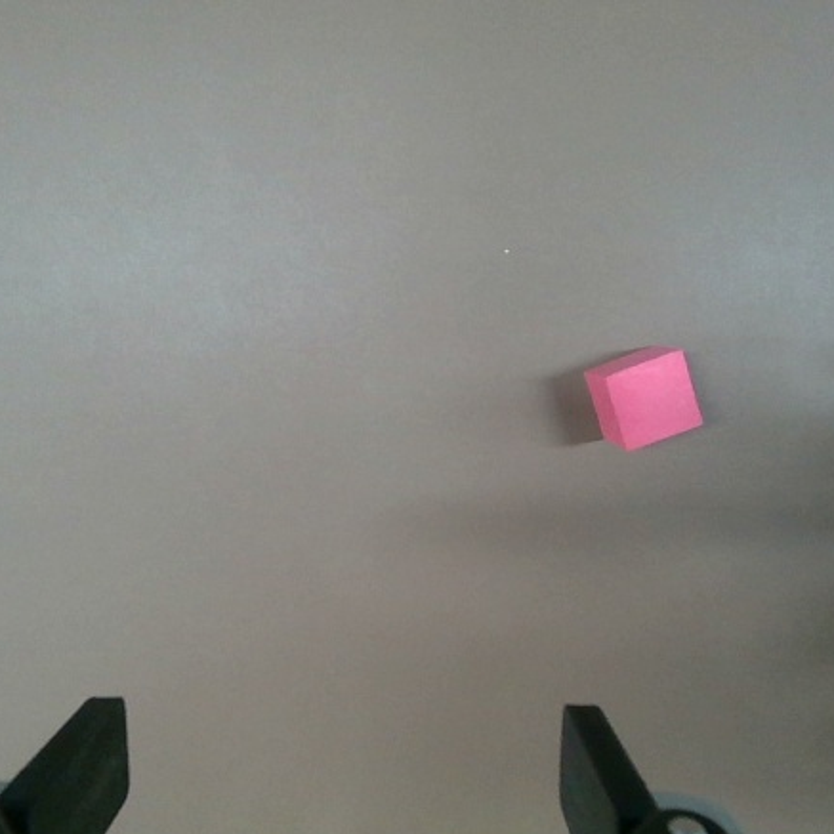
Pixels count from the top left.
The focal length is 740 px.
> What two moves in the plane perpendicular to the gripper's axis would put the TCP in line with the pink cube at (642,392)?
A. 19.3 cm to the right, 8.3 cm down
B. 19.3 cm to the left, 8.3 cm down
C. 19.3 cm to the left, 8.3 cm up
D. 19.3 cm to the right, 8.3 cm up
D
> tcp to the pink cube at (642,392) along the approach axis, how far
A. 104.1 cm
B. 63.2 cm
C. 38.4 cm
C
